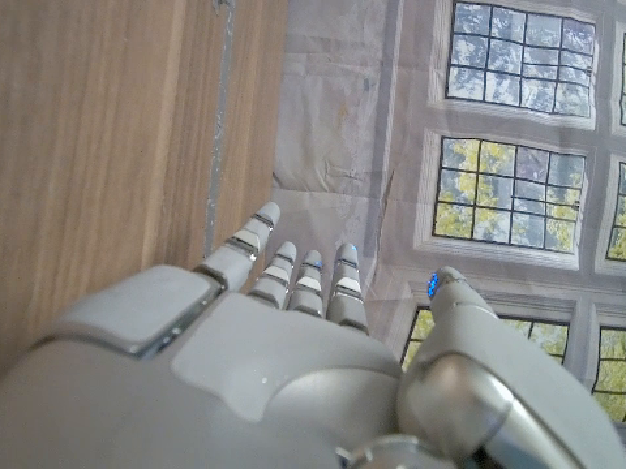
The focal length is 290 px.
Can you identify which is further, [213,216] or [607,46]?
[607,46]

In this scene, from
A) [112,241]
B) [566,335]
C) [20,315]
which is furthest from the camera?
[566,335]

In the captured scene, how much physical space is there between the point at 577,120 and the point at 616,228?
0.20 m

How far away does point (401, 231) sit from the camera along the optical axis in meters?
0.49

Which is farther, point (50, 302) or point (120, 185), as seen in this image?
point (120, 185)

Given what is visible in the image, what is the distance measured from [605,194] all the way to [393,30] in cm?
47.2

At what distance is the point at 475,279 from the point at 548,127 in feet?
0.94

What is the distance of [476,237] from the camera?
19.26 inches

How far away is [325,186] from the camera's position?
20.09 inches

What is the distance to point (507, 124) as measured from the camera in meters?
0.50

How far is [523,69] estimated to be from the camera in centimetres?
51.3

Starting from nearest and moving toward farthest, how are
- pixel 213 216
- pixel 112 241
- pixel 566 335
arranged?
1. pixel 112 241
2. pixel 213 216
3. pixel 566 335

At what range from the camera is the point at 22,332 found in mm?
97

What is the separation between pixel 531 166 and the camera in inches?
19.70

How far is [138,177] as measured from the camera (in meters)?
0.15

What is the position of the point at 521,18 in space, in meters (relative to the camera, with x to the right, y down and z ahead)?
(0.376, -0.359, 0.520)

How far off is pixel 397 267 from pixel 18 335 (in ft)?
1.50

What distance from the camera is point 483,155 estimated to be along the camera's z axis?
0.50 m

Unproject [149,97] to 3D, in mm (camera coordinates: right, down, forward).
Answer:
(-84, -65, 156)

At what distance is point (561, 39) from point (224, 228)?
0.67 meters

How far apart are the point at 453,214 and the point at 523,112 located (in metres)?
0.21

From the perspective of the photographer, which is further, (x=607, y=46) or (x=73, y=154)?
(x=607, y=46)

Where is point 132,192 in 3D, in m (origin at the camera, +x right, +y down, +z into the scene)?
(-0.089, -0.019, 0.148)
